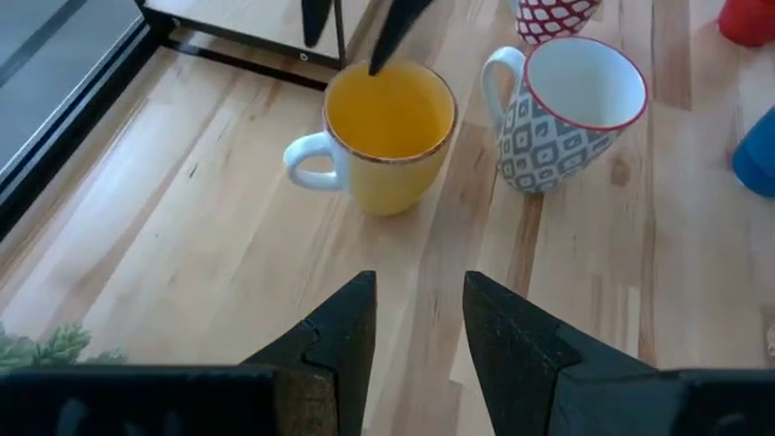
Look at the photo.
Give the horizontal direction the grey-and-white patterned mug has to move in to be centred in the image.
Left.

Which way do we move the handle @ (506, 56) to line it up with the gripper, right or left in the photo?
Left.

Would the fingertips undershoot the level of the handle were the gripper moved 40 cm forward along its axis?
Nope.

would the gripper's fingertips end up short of the grey-and-white patterned mug after going 10 cm forward?
Yep.

